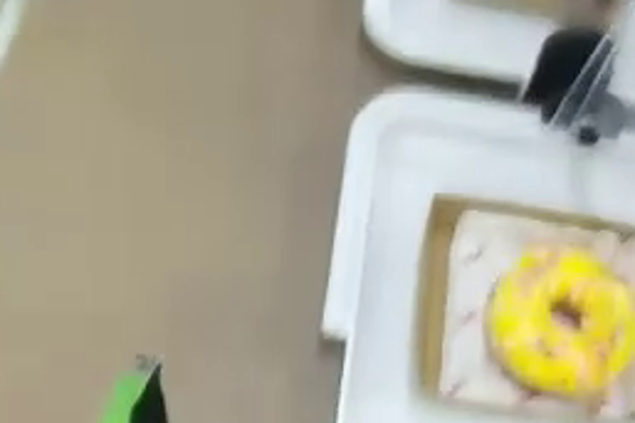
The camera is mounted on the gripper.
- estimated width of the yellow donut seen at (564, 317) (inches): 4
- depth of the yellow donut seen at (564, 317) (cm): 52
